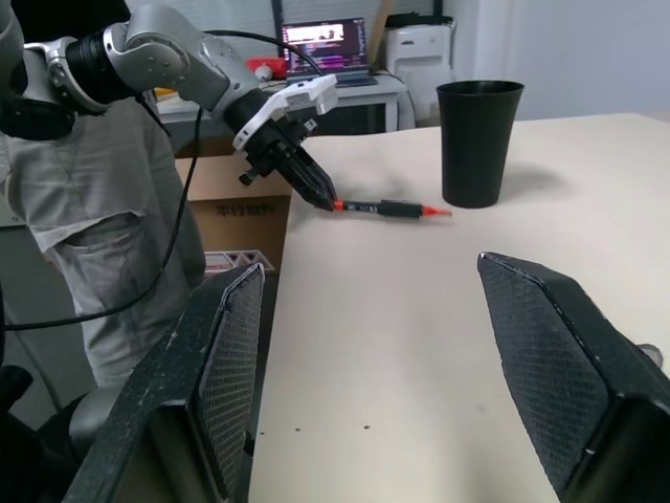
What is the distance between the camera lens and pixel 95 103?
1.249 ft

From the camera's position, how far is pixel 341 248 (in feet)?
1.23

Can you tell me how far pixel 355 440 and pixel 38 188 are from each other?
2.019ft

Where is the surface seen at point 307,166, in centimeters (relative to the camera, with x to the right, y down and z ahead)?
(-2.4, -8.8, 43.2)

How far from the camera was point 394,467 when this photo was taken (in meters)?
0.19

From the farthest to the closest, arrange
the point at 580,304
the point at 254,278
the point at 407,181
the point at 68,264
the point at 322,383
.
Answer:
1. the point at 68,264
2. the point at 407,181
3. the point at 322,383
4. the point at 254,278
5. the point at 580,304

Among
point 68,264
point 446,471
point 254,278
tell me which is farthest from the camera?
point 68,264

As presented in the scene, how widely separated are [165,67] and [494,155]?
31.4 cm

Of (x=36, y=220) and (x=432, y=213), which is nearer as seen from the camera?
(x=432, y=213)

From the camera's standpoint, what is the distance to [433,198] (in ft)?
1.49

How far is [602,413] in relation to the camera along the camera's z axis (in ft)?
0.19

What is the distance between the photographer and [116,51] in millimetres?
345

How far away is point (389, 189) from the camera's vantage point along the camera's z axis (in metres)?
0.48

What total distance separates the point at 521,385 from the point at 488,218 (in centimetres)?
34.5

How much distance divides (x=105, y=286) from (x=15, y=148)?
251mm

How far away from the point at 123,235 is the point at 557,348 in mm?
728

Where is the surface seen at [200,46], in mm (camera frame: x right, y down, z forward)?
(-120, -188, 377)

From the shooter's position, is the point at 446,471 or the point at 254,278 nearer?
the point at 254,278

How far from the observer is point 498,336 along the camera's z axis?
3.77 inches

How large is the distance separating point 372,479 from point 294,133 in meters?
0.32

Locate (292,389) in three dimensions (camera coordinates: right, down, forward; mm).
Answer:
(-22, 81, 241)

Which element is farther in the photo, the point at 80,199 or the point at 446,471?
the point at 80,199

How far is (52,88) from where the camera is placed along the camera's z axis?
362mm
